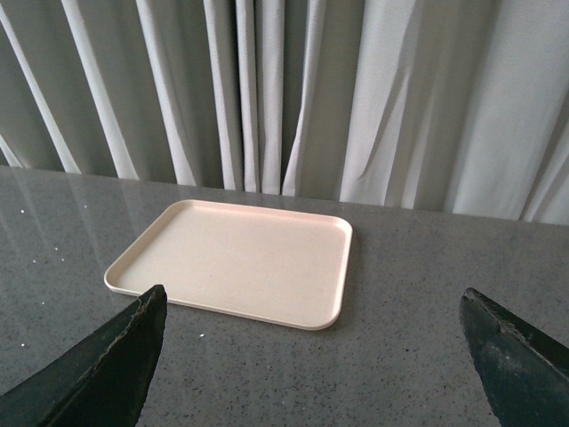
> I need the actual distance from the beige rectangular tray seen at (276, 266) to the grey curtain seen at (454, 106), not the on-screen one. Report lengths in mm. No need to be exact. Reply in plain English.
Looks like 352 mm.
